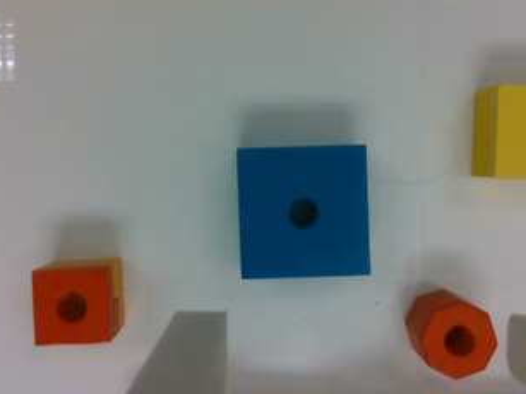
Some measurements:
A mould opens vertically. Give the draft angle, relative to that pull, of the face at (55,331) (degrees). 89 deg
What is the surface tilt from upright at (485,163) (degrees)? 2 deg
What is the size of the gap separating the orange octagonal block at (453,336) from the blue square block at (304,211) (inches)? 1.5 inches
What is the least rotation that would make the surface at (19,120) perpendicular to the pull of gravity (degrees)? 0 deg
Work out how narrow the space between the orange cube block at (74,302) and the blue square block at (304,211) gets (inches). 2.8 inches
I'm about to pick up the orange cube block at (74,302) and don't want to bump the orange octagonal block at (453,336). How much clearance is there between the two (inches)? 6.3 inches
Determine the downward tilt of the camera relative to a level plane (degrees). 87 deg
